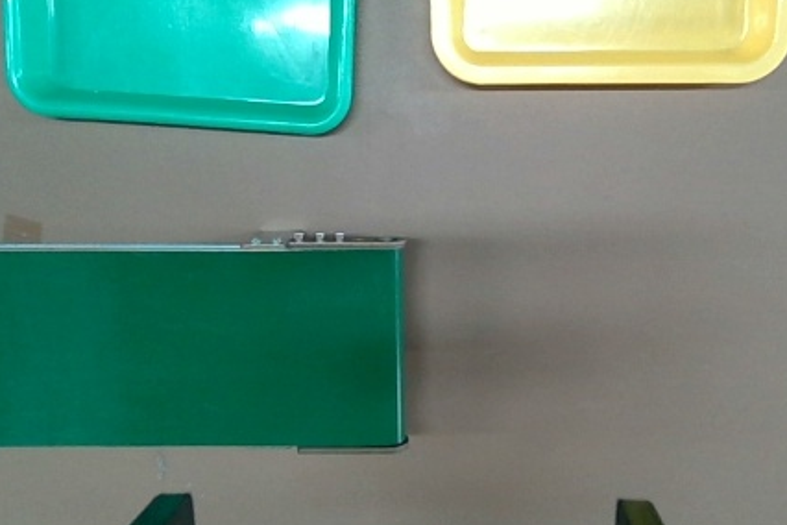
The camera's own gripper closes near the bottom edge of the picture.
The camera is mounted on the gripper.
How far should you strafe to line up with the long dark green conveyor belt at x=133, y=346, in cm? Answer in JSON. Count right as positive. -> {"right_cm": -22.1}
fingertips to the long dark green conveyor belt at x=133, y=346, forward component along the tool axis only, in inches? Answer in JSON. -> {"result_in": 13.8}
